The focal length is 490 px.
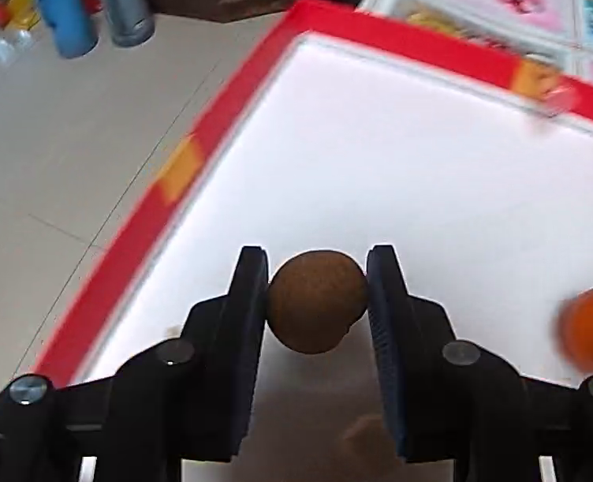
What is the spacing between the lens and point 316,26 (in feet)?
0.784

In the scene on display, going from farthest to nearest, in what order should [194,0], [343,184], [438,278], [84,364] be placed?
1. [194,0]
2. [343,184]
3. [438,278]
4. [84,364]

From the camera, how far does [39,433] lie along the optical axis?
0.210ft

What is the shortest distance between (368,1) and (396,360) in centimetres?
25.9

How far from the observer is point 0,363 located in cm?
89.5

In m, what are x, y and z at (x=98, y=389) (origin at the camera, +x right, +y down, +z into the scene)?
(-0.036, 0.029, 0.082)

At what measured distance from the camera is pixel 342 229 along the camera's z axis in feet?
0.633

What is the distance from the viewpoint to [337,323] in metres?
0.109

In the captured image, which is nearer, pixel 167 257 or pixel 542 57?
pixel 167 257

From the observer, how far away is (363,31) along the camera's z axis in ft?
0.765

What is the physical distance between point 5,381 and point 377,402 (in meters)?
0.996

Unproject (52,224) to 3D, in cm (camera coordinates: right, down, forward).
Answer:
(-59.1, -1.7, 107.6)

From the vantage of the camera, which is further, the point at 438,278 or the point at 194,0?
the point at 194,0

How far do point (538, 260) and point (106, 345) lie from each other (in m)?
0.172

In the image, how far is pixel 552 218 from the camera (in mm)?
195

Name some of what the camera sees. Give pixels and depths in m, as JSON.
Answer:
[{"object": "brown round fruit", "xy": [316, 300], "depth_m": 0.106}, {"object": "red-rimmed white tray", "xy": [484, 173], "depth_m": 0.208}]

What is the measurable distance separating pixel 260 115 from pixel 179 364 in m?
0.163

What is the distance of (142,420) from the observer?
0.225 ft
